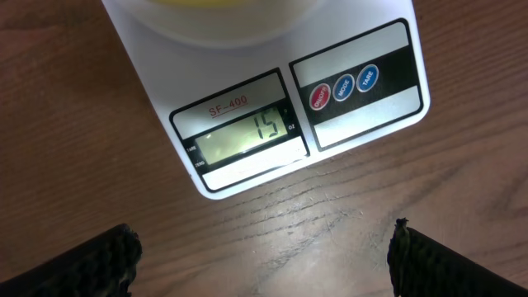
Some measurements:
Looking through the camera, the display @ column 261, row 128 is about 157 millimeters away.
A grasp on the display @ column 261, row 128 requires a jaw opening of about 18 millimeters.
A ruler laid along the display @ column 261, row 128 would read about 51 millimeters.
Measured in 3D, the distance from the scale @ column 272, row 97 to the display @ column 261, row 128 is 19 millimeters.
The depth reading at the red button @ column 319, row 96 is 153 millimeters.
